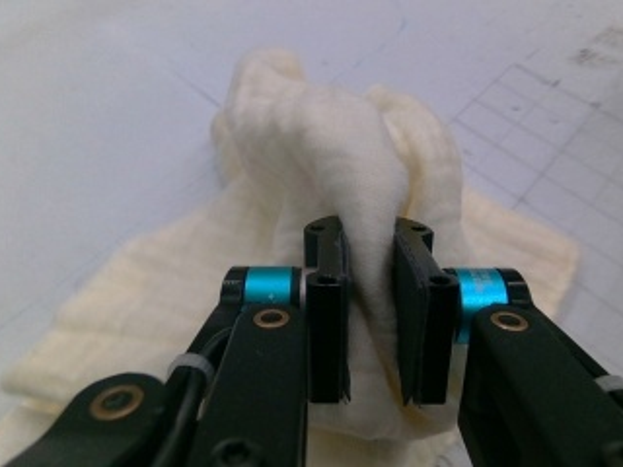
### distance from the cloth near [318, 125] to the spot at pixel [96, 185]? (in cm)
12.4 cm

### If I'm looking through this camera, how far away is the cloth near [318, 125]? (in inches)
4.4 in

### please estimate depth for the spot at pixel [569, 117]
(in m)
0.216 m

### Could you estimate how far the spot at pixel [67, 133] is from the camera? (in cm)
20.5 cm

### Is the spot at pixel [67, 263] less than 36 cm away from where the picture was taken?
Yes

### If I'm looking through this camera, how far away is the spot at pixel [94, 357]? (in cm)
14.0 cm

